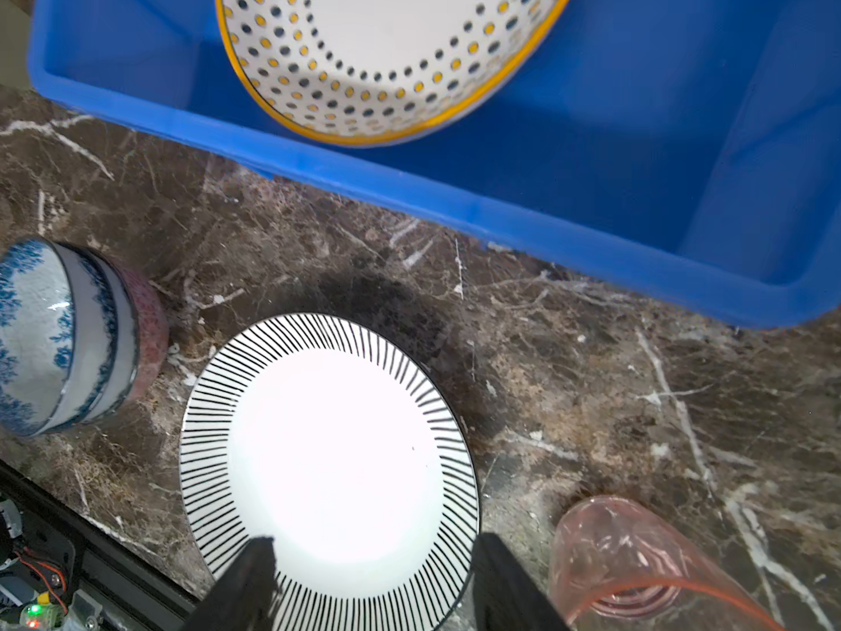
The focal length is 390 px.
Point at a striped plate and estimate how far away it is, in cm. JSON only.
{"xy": [326, 457], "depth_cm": 26.8}
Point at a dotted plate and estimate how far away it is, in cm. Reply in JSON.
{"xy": [360, 70], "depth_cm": 22.0}
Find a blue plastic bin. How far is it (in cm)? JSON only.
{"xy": [697, 148], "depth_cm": 19.1}
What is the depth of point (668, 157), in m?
0.194
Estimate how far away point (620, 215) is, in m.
0.202
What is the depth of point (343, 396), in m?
0.259
